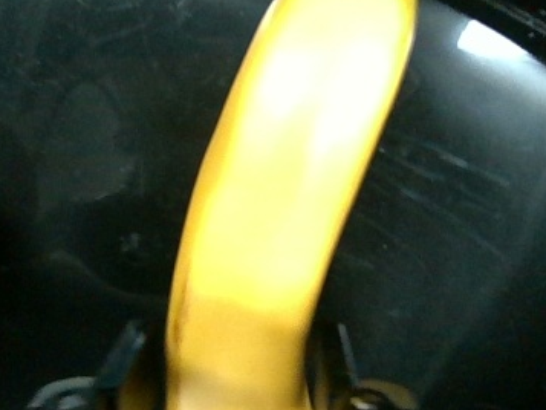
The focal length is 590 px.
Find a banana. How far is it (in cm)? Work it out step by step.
Pixel: (315, 87)
Edge pixels: (191, 203), (339, 236)
Apparent size = sqrt((339 - 191)**2 + (236 - 203)**2) = 152 px
True size ~ 3.4 cm
Distance from the camera = focal length * true size / apparent size = 590 * 3.4 / 152 = 13.2 cm
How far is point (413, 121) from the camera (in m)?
0.163
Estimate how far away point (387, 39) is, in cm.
12.0
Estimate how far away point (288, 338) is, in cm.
13.6
